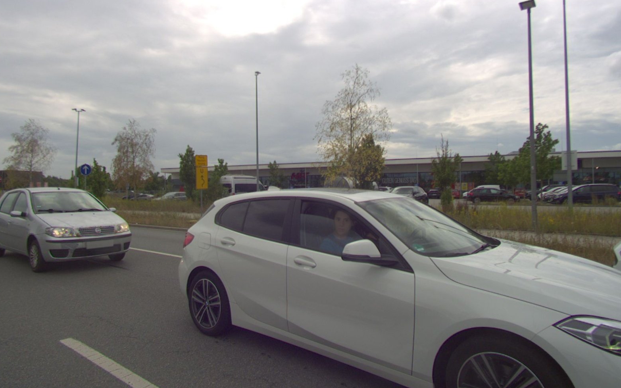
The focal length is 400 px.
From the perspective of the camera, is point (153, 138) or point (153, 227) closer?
point (153, 227)

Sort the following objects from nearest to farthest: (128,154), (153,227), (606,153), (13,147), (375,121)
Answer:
1. (153,227)
2. (375,121)
3. (128,154)
4. (13,147)
5. (606,153)

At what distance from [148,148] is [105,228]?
79.0ft

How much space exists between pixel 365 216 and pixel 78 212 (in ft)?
25.6

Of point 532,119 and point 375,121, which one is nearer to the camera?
point 532,119

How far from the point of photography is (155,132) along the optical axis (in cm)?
2974

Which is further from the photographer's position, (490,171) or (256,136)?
(490,171)

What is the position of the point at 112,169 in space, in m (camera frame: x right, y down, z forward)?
(-14.43, -1.70, 28.01)

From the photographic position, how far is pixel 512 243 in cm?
357

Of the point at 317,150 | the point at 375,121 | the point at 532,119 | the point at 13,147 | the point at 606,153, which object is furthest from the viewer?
the point at 606,153

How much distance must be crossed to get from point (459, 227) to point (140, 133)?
2931 cm

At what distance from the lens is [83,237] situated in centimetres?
662

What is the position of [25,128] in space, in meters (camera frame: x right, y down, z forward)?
(-27.26, -6.03, 36.12)

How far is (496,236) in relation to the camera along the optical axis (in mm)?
3738

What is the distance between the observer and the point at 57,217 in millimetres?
6771

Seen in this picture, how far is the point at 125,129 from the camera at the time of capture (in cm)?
2803

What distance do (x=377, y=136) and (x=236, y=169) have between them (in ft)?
194

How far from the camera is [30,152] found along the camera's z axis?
3475cm

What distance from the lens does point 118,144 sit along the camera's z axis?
1139 inches

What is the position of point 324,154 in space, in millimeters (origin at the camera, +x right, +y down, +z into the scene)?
(694, -1865, 19435)

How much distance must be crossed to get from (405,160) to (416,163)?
5.69ft

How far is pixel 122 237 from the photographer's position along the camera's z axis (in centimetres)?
723

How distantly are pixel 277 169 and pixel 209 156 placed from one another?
55605mm
